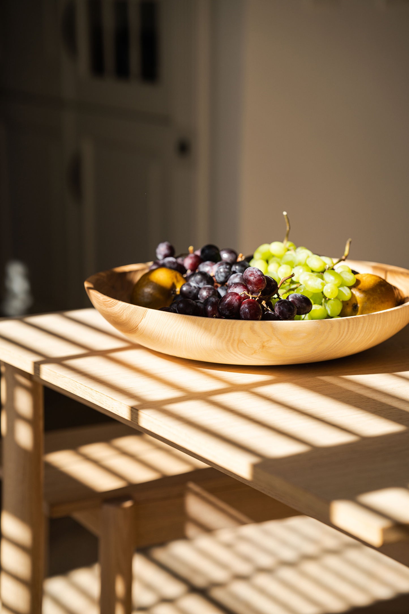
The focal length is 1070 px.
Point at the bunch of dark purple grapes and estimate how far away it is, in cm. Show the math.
Location: (226, 286)
Endpoints: (152, 264), (308, 312)
Size in pixels = √((308 - 152)² + (312 - 264)²) = 163 px
True size ≈ 18.1 cm
Depth = focal length · true size / size in pixels = 1070 · 18.1 / 163 = 118.8 cm
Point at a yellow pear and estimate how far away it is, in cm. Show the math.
Location: (371, 296)
Endpoints: (343, 303), (398, 289)
Size in pixels = √((398 - 343)² + (303 - 289)²) = 57 px
True size ≈ 6.6 cm
Depth = focal length · true size / size in pixels = 1070 · 6.6 / 57 = 123.9 cm
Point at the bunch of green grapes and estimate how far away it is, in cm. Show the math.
Location: (307, 276)
Endpoints: (257, 248), (348, 300)
Size in pixels = √((348 - 257)² + (300 - 248)²) = 105 px
True size ≈ 12.1 cm
Depth = focal length · true size / size in pixels = 1070 · 12.1 / 105 = 123.3 cm
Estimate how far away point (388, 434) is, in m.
1.008
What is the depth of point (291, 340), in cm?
112.3
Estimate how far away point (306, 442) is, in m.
0.989
